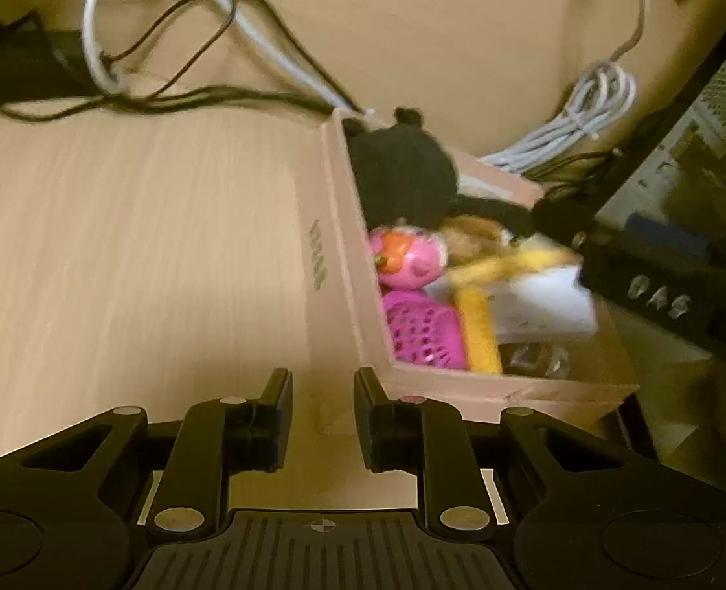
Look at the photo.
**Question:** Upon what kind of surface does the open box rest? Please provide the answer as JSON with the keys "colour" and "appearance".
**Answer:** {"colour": "light tan", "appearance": "smooth, wood-like"}

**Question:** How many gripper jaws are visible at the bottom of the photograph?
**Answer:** Two gripper jaws are visible at the bottom of the photograph.

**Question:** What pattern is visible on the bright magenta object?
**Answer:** Numerous small holes

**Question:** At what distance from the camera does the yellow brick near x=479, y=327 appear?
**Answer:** Roughly 10.2 inches.

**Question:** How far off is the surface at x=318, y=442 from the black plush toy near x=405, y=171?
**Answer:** Roughly 6.5 inches.

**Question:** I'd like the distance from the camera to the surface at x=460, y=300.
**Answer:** Roughly 10.6 inches.

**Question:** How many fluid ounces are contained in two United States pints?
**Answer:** Two United States pints contain 32 United States fluid ounces.

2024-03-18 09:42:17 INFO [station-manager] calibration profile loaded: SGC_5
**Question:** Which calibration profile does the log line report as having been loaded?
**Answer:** SGC_5

